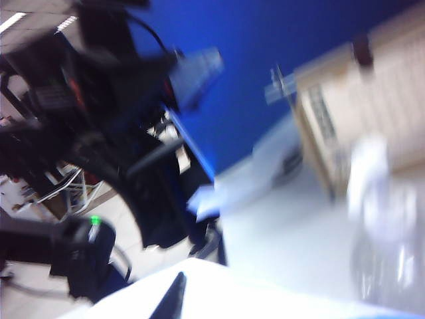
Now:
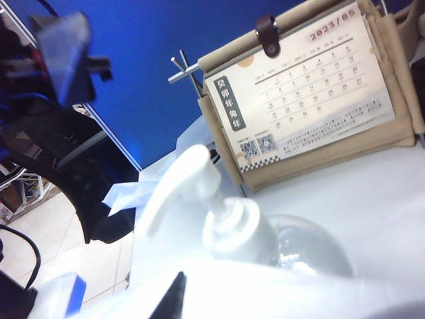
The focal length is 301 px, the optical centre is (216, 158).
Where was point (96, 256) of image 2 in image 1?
[141, 264]
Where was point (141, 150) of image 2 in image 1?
[215, 158]
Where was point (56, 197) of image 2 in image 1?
[99, 207]
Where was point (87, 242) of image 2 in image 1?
[145, 246]
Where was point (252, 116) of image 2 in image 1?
[342, 125]
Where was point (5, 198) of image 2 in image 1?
[53, 206]
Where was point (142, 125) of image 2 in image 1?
[217, 135]
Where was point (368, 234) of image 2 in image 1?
out of view
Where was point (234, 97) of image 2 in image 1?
[326, 107]
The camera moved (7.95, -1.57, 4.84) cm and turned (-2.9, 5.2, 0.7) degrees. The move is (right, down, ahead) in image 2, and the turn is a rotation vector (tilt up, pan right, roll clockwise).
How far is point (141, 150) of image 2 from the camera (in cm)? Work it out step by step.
Match in image 1: (215, 158)
Lens distortion: small
Corrected for the turn = (215, 158) rotated by (2.9, -5.2, -0.7) degrees = (187, 143)
Disparity in x = 187 - 141 = 46 px
Pixels from centre = 187 - 216 = -29 px
Depth = (focal length * move right - pixels from centre * move ahead) / disparity = (301 * 7.95 - (-29) * 4.84) / 46 = (2392.95 - (-140.36)) / 46 = 2533.31 / 46 = 55.1 cm
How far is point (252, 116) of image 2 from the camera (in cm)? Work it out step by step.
Match in image 1: (342, 125)
Lens distortion: small
Corrected for the turn = (342, 125) rotated by (2.9, -5.2, -0.7) degrees = (311, 109)
Disparity in x = 311 - 252 = 59 px
Pixels from centre = 311 - 216 = 95 px
Depth = (focal length * move right - pixels from centre * move ahead) / disparity = (301 * 7.95 - 95 * 4.84) / 59 = (2392.95 - 459.8) / 59 = 1933.15 / 59 = 32.8 cm
